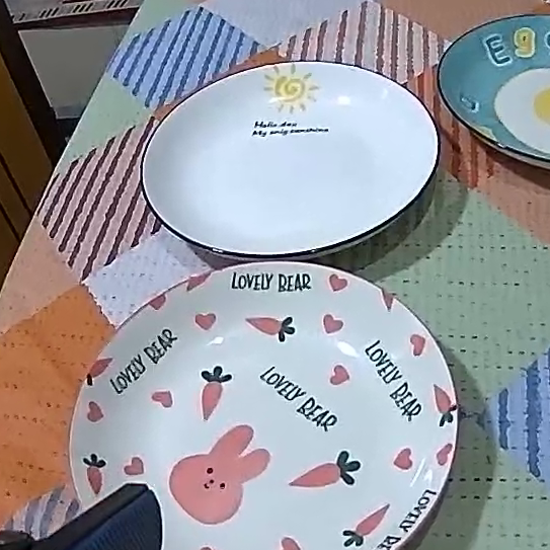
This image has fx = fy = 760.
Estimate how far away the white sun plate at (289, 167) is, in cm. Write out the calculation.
Real size ≈ 20.1 cm
Opposite edges: (142, 162), (437, 157)
Size in the image = √((437 − 142)² + (162 − 157)²) = 295 px
Distance from the camera = focal length × real size / size in the image = 760 × 20.1 / 295 = 51.8 cm
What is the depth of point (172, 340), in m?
0.42
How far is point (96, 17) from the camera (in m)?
1.51
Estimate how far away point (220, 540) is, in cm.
35.3
